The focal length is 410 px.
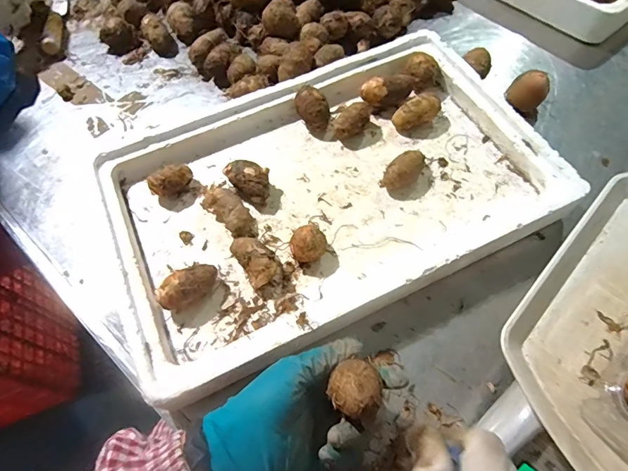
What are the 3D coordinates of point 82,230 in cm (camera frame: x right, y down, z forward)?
(-26.8, -0.5, 47.2)

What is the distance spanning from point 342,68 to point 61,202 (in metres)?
0.386

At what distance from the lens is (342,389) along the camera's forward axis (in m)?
0.267

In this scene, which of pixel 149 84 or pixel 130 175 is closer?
pixel 130 175

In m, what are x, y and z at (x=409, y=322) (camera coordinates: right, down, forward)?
(0.093, 0.086, 0.400)

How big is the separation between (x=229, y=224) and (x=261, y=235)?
36 mm

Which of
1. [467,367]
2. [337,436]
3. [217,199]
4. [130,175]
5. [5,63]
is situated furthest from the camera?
[5,63]

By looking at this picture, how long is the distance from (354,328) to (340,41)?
42.3cm

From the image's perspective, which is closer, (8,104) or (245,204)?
(245,204)

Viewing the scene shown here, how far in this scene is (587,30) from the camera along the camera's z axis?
56.9 cm

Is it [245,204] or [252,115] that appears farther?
[252,115]

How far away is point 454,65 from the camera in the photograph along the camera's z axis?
0.510 m

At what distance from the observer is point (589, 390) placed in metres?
0.257

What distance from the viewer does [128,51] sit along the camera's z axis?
0.627 meters

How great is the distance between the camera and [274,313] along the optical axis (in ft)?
1.279

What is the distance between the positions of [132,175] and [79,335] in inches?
36.14

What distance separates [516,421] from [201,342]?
0.264 metres

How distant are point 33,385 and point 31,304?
199 millimetres

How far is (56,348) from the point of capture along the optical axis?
3.538ft

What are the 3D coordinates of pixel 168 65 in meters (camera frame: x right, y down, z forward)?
(-0.217, -0.253, 0.605)

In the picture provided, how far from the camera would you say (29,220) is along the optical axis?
485mm

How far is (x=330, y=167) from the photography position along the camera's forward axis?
18.79 inches

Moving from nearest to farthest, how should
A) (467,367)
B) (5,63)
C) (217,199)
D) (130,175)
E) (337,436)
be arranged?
(337,436), (467,367), (217,199), (130,175), (5,63)
